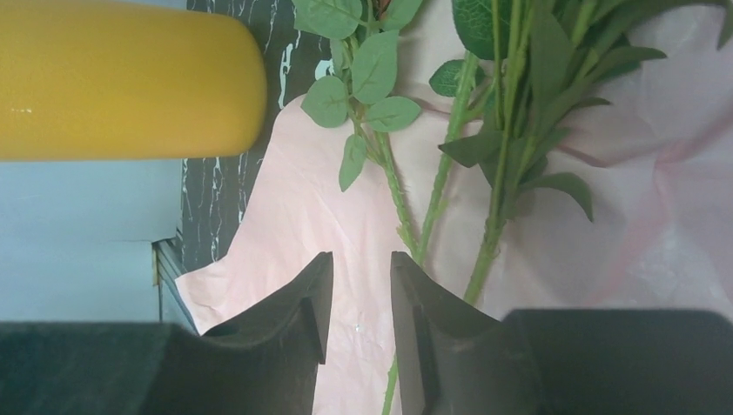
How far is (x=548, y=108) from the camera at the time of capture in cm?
13.3

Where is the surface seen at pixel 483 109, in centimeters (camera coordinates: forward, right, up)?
(17.0, 5.3, 4.4)

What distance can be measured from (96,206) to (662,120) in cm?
66.4

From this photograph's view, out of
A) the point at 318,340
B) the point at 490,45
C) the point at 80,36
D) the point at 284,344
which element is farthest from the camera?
the point at 80,36

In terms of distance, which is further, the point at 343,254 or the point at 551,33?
the point at 343,254

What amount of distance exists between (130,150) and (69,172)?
1.079 ft

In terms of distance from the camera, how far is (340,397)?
31.5 cm

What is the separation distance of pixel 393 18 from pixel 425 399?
0.608ft

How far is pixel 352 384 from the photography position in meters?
0.300

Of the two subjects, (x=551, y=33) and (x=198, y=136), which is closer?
(x=551, y=33)

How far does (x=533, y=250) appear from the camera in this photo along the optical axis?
17.1 centimetres

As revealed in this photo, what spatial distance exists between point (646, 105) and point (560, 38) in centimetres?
4.4

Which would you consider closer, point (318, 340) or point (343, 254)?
point (318, 340)

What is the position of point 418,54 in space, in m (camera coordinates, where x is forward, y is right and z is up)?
(0.198, 0.027, 0.080)

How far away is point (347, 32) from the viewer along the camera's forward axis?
21.3 centimetres

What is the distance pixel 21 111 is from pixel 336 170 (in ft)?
0.617

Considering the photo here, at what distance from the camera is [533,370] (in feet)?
0.102

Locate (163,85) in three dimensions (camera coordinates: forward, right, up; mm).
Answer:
(261, -141, 85)

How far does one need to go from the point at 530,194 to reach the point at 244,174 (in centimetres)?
29.6

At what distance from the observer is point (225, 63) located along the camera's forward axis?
287mm

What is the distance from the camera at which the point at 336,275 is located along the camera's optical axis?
0.965ft

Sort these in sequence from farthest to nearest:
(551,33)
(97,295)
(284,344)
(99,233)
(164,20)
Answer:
(97,295) → (99,233) → (164,20) → (551,33) → (284,344)

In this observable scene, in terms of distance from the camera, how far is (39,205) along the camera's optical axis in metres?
0.509
